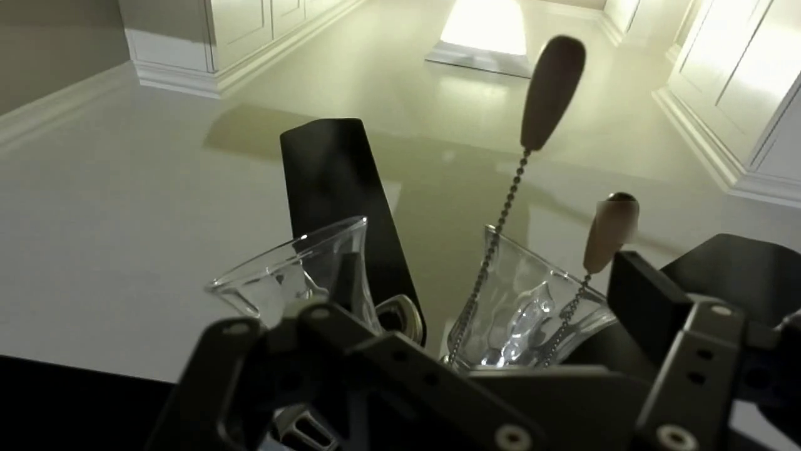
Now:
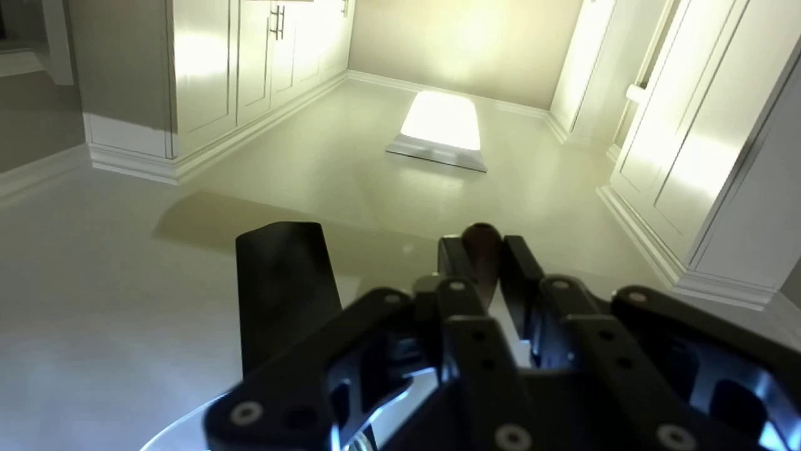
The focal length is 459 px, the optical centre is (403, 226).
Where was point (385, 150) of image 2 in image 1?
[425, 58]
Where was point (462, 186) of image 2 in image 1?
[506, 94]
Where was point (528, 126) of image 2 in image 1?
[579, 28]
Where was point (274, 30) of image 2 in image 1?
out of view
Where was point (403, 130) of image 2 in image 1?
[443, 37]
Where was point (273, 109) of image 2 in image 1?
[309, 20]
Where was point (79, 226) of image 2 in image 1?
[135, 139]
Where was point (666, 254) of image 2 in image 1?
[725, 156]
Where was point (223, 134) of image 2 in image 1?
[260, 47]
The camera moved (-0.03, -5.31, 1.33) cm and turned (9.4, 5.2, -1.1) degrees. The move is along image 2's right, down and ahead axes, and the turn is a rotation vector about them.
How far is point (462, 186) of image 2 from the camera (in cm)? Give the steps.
Same point in image 1: (506, 94)
Lens distortion: small
Without the rotation = (506, 94) rotated by (-9.4, -5.2, 1.1) degrees = (462, 175)
Parallax in y = 175 − 186 = -11 px
Pixels from centre = 175 − 226 = -51 px
Depth = (focal length × move down − pixels from centre × move ahead) ÷ parallax = (459 × (-5.31) − (-51) × 1.33) ÷ (-11) = (-2437.29 − (-67.83)) ÷ (-11) = -2369.46 ÷ (-11) = 215.4 cm
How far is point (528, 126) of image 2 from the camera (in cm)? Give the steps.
Same point in image 1: (579, 28)
Lens distortion: small
Without the rotation = (579, 28) rotated by (-9.4, -5.2, 1.1) degrees = (528, 119)
Parallax in y = 119 − 126 = -7 px, too small to triangulate
Depth ≈ 352.0 cm
